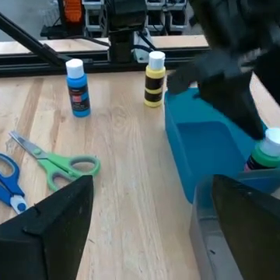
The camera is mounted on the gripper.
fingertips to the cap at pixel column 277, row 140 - 22.9 cm
